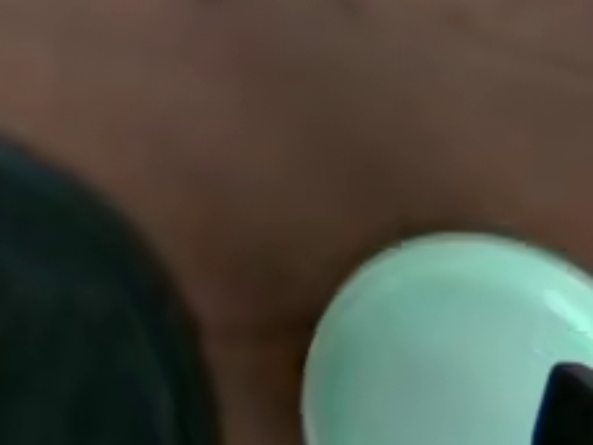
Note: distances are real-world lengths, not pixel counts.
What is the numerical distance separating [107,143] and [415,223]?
186 millimetres

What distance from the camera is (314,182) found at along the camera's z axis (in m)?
0.515

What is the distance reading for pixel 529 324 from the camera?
490mm

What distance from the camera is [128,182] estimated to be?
481 millimetres

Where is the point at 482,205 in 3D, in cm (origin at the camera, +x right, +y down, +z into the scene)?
(10.7, -1.2, 53.9)

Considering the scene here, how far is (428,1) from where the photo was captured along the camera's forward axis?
24.13 inches

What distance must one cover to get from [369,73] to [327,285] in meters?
0.159

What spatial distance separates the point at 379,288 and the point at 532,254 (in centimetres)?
8.2

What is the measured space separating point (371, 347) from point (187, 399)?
0.102m

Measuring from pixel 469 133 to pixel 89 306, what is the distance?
27.0 cm

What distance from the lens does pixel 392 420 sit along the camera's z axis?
453 mm

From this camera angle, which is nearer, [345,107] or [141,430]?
[141,430]

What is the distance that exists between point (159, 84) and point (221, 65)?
0.044 m

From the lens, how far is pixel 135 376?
0.427 meters

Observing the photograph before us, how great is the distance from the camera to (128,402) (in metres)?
0.420

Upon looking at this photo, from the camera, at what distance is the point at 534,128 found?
1.902ft

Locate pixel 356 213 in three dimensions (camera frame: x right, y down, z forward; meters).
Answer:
(0.032, -0.006, 0.513)

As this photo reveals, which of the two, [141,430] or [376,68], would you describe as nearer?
[141,430]

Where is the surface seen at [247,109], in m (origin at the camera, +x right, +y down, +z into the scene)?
(-0.031, -0.070, 0.529)

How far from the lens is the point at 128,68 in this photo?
51.9cm
